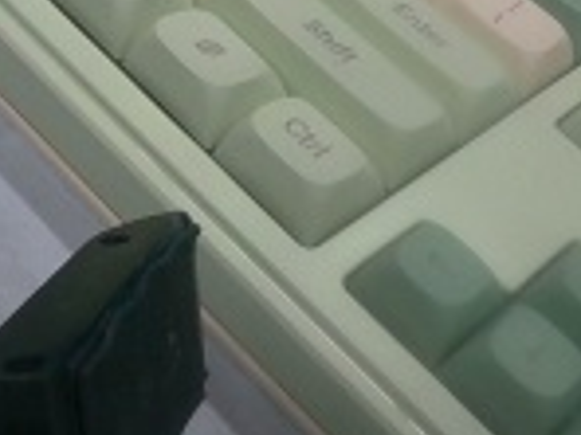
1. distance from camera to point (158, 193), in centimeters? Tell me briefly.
The z-distance from the camera to point (158, 193) is 13.7cm.
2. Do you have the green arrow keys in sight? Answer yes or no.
yes
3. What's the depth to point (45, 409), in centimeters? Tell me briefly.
Point (45, 409) is at a depth of 6.6cm.
